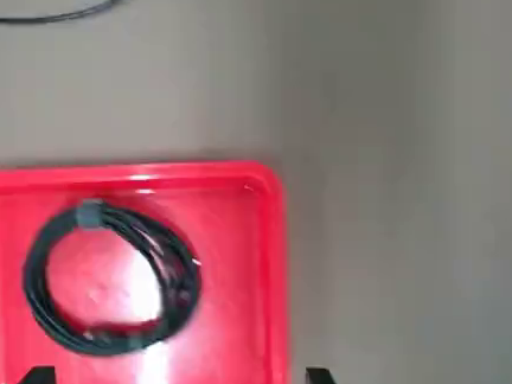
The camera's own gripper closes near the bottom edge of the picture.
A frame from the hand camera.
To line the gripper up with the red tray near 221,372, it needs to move 1.6 centimetres to the right.
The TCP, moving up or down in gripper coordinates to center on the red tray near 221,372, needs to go 14.4 centimetres down.
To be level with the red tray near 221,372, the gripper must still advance 31.6 centimetres.
